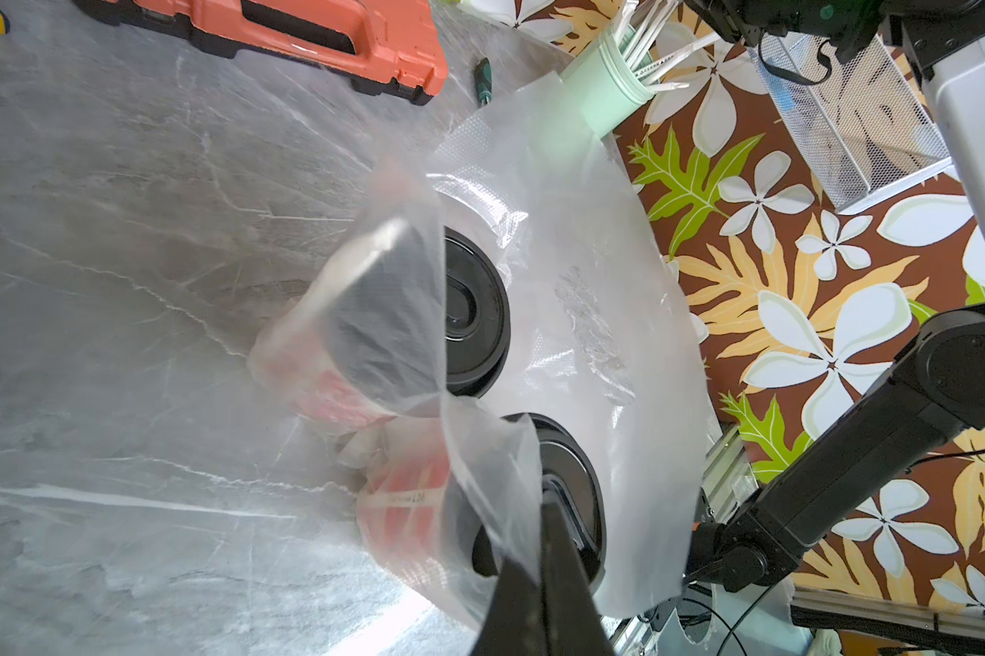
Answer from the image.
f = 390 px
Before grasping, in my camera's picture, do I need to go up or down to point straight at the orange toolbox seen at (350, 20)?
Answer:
up
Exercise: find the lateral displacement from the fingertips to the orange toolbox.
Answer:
left 16.9 cm
